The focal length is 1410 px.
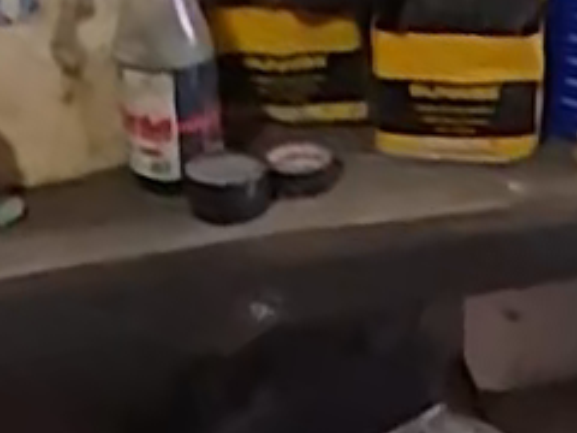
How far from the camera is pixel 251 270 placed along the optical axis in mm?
913

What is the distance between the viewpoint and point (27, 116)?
0.940 metres

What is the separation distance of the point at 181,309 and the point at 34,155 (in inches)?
5.45

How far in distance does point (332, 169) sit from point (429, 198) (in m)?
0.071

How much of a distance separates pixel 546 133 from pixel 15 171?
354 mm

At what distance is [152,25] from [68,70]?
62 mm

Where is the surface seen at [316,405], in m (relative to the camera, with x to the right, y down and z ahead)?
(0.026, 0.179, 1.343)

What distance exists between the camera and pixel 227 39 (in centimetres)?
100.9

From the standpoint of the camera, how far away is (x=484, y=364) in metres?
2.161

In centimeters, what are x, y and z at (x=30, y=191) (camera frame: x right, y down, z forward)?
(-16.7, -1.7, 95.3)

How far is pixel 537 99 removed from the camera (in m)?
0.934

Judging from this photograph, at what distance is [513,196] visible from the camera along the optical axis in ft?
3.007

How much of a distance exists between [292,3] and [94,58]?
0.141m

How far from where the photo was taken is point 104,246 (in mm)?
931

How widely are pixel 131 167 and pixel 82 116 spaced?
0.044 meters

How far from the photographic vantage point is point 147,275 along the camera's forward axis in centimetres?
94.0

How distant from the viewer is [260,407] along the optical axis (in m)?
1.306

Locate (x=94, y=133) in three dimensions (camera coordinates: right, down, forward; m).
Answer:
(-0.124, -0.054, 0.941)
